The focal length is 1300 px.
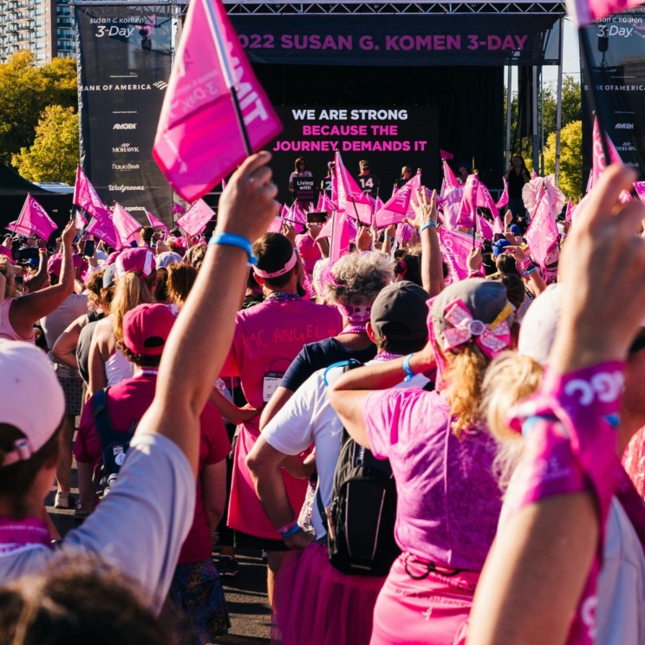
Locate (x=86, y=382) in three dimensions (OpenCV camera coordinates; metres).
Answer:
(-1.31, 0.33, 7.27)

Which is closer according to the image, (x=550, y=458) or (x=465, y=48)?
(x=550, y=458)

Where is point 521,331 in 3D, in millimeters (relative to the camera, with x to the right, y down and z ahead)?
(383, 17, 2488)

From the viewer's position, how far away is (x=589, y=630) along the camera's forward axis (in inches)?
55.4

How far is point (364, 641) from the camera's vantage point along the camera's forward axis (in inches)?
162

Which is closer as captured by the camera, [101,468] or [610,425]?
[610,425]

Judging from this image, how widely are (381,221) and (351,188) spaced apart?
1.61ft

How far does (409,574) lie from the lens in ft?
10.9

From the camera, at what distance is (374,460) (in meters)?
3.98

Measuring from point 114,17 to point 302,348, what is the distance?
73.3 ft

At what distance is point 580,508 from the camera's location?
1.35m

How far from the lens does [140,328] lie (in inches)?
190

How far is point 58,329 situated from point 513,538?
771 cm

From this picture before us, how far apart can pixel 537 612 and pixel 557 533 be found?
0.08m

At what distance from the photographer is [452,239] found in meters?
9.51

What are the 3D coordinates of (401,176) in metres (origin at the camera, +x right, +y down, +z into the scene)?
(1.65, -3.03, 26.82)

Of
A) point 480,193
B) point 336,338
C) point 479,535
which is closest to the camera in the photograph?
point 479,535

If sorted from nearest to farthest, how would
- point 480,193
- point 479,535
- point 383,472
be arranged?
point 479,535
point 383,472
point 480,193

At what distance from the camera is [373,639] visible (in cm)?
341

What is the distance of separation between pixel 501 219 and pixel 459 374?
2021 cm

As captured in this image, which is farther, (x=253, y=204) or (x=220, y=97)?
(x=220, y=97)

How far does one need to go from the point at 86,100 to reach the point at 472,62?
7.87 m

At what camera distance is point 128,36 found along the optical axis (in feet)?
87.0
